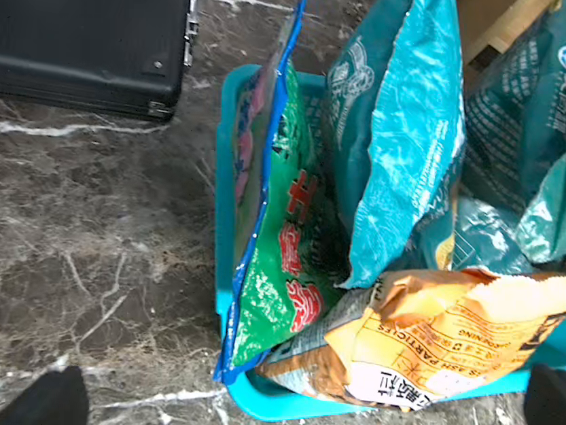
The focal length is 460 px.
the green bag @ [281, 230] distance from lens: 272mm
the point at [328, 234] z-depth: 340mm
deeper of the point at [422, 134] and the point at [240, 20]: The point at [240, 20]
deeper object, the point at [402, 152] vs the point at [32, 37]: The point at [32, 37]
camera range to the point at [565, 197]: 245mm
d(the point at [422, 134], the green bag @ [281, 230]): 95mm
